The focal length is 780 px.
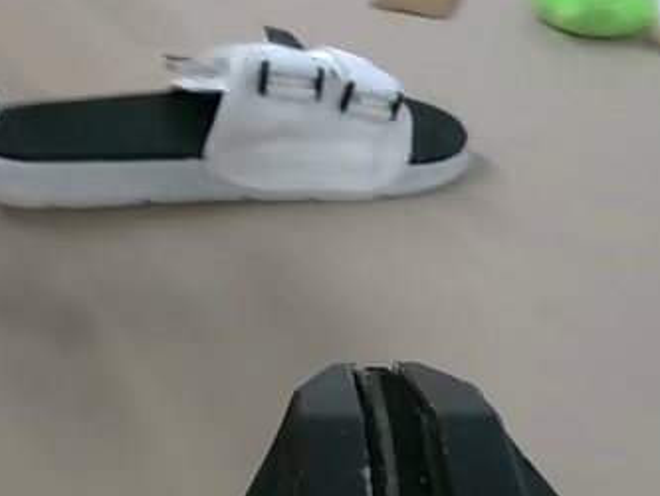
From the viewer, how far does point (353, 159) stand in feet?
1.366

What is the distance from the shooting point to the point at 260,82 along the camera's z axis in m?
0.381

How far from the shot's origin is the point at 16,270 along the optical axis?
0.339m

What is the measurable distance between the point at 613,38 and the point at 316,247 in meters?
0.430

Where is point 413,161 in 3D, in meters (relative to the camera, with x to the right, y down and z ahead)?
(0.044, -0.046, 0.426)

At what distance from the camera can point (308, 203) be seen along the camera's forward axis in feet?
1.328

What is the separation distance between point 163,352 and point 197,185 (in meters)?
0.112

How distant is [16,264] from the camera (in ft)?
1.126

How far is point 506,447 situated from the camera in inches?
2.81

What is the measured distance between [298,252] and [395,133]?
0.313 ft

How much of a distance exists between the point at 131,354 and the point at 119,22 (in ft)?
1.302

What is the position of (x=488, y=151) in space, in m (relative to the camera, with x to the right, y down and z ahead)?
(0.095, -0.058, 0.483)

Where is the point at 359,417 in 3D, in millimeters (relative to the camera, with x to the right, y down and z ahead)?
(3, 16, 74)

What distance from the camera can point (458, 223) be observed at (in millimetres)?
408

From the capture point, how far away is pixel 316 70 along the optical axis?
1.281 feet

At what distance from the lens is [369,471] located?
0.221 feet

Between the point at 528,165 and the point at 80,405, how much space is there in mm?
305

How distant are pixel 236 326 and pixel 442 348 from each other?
86 mm
